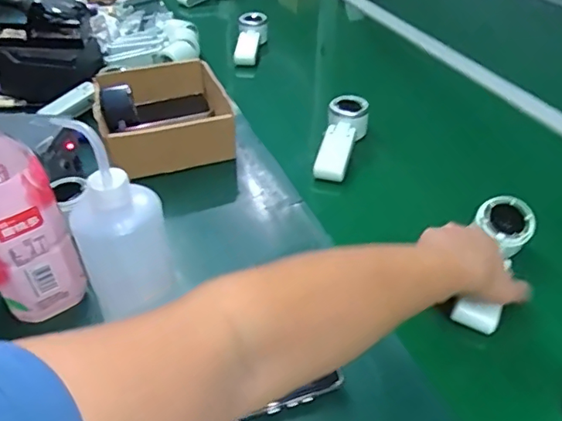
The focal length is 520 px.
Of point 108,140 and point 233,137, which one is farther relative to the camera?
point 233,137

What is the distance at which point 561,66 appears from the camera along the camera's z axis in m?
1.801

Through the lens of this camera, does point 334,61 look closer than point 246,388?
No

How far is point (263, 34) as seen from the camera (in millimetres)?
1045

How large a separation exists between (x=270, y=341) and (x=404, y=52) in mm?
1157

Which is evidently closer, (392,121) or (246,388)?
(246,388)

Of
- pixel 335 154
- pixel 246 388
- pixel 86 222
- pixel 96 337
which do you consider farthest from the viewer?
pixel 335 154

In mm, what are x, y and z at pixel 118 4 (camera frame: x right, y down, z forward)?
(-382, -485, 1226)

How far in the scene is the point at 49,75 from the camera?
0.876 meters

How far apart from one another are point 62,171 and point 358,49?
0.950m

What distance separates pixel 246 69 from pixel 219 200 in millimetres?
414

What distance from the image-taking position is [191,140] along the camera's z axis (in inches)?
27.28

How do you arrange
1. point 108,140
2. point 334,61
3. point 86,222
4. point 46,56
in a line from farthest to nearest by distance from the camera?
point 334,61, point 46,56, point 108,140, point 86,222

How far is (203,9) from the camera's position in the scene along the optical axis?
4.271 feet

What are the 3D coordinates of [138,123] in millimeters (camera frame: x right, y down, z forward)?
(-211, -130, 775)

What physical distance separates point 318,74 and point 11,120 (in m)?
0.957

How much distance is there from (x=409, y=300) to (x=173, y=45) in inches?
28.63

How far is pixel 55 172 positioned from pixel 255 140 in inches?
10.39

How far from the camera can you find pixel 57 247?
0.477 metres

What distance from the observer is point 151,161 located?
688mm

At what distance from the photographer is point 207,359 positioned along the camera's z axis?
25.3 cm

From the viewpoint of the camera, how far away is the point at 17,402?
19.9 centimetres

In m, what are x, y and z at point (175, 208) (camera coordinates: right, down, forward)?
(-0.131, -0.003, 0.645)
